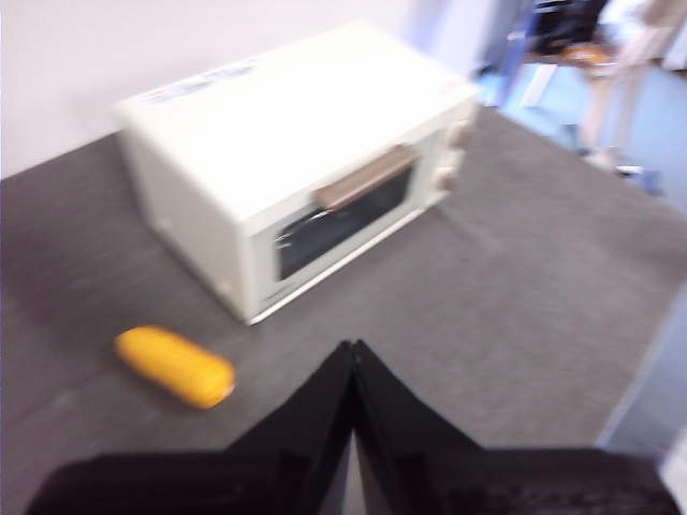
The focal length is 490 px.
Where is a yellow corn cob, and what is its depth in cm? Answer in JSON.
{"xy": [161, 354], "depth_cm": 50.2}
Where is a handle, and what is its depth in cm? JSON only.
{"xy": [335, 195], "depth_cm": 45.5}
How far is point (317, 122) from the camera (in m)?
0.504
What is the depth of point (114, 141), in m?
0.756
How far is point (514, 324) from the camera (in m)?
0.622
